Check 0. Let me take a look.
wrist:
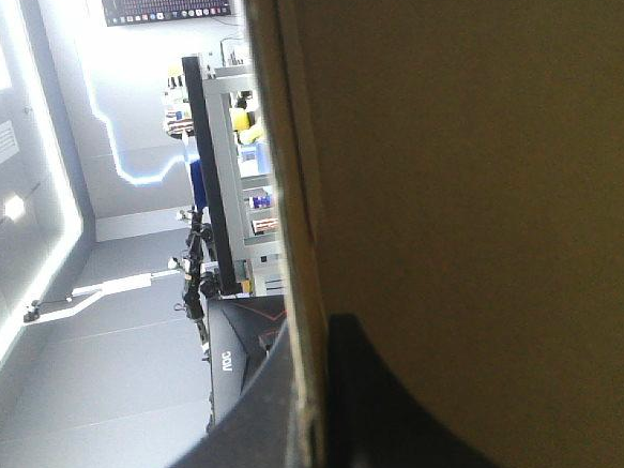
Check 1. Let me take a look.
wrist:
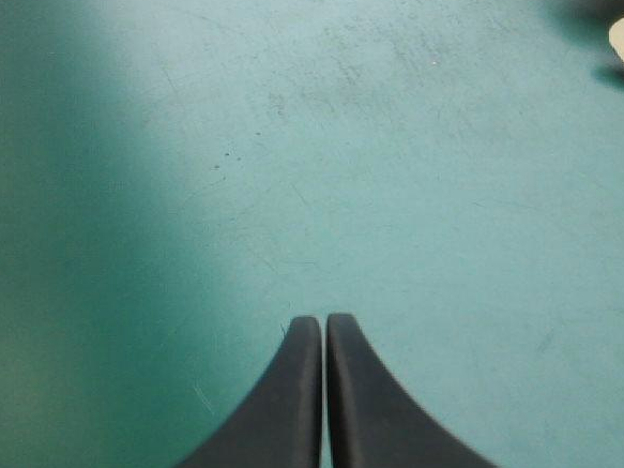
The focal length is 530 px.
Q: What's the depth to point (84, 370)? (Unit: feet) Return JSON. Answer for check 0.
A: {"estimate_ft": 11.0}
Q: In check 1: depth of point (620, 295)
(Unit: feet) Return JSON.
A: {"estimate_ft": 1.0}
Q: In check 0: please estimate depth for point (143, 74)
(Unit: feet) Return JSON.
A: {"estimate_ft": 14.0}
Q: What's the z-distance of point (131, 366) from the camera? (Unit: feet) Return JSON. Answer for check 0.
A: {"estimate_ft": 11.1}
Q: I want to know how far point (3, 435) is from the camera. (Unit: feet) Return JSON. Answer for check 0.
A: {"estimate_ft": 9.8}
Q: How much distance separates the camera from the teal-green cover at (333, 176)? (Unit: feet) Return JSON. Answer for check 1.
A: {"estimate_ft": 1.2}
